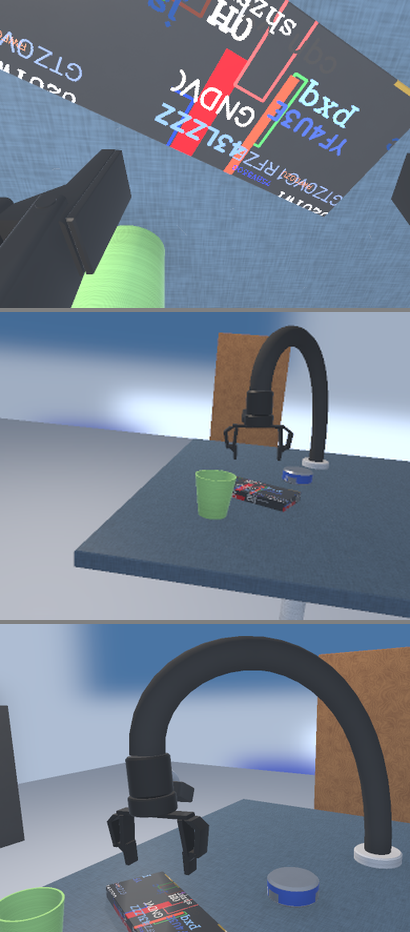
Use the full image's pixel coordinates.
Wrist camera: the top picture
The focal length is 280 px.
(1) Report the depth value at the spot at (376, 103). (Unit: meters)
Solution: 0.159 meters.
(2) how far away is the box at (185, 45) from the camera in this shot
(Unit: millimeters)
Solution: 147 millimeters.
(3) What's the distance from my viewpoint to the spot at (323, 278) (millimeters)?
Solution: 283 millimeters.
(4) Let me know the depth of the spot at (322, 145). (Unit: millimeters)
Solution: 175 millimeters.
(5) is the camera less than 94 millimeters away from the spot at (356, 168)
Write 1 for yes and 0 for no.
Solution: 0
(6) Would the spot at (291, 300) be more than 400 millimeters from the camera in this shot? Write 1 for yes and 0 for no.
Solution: 0
